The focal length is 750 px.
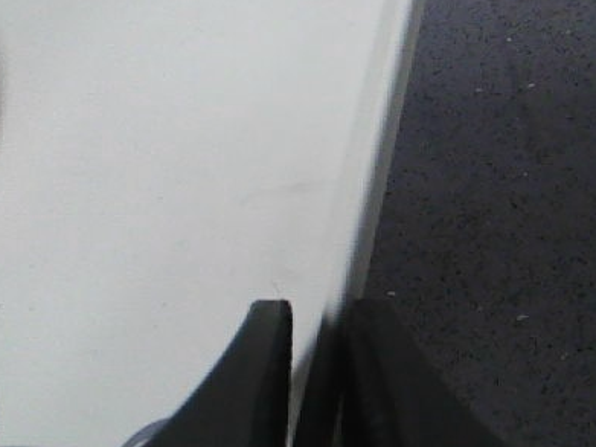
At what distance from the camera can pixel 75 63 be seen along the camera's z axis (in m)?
0.218

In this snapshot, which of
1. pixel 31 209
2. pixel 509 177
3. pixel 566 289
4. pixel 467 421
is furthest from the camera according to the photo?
pixel 509 177

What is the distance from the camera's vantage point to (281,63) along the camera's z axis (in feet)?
0.601

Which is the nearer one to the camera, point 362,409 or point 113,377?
point 362,409

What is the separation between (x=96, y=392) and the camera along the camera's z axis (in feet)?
0.550

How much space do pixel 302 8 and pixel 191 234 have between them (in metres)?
0.064

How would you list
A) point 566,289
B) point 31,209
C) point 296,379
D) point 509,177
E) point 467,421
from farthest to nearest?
point 509,177 > point 566,289 > point 31,209 > point 296,379 > point 467,421

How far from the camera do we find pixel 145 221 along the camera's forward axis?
0.599 ft

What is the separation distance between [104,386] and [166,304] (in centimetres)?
2.1

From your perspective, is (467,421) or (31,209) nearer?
(467,421)

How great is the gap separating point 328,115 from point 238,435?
0.332ft

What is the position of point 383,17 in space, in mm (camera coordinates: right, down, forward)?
(20, -48, 174)

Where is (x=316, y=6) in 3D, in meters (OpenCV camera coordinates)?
(0.005, -0.054, 0.186)

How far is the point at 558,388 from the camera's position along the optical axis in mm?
271

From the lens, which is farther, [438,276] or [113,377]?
[438,276]

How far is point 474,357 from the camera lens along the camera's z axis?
0.289 m

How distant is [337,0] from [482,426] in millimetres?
127

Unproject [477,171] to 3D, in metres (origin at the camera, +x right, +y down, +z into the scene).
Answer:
(0.081, -0.023, 0.334)

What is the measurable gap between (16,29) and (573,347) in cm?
22.0

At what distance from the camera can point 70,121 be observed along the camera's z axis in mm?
209

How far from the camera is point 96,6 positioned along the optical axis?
224 mm

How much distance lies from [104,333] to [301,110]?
2.64 inches

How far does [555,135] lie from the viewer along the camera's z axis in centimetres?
32.8
